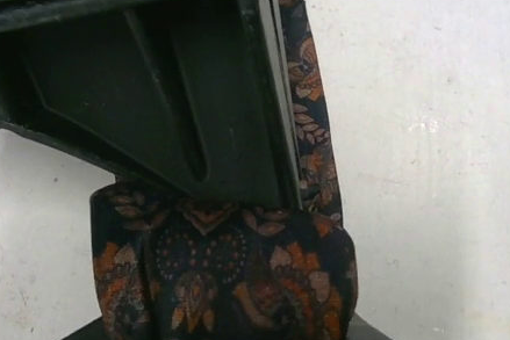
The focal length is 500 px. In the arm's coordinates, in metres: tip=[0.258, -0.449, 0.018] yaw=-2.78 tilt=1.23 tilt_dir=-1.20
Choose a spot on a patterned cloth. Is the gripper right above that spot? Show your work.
Patterned cloth: at (225, 295)
Spot straight below the gripper: (244, 287)
Error right in the picture ≈ 0.000 m
Error up in the picture ≈ -0.015 m
Picture right, in the arm's axes = (cos(yaw), sin(yaw)) = (cos(-2.78), sin(-2.78)) = (-0.935, -0.354)
Picture up, in the arm's axes = (-sin(yaw), cos(yaw)) = (0.354, -0.935)
Move = error right * picture right + error up * picture up = 0.000 * (-0.935, -0.354) + (-0.015) * (0.354, -0.935) = (-0.005, 0.014) m
Goal = tip + move = (0.258, -0.449) + (-0.005, 0.014) = (0.253, -0.435) m
Length of the move = sqrt((-0.005)^2 + 0.014^2) = 0.015 m
Lined up (within 0.02 m)? 0.015 < 0.02, so yes
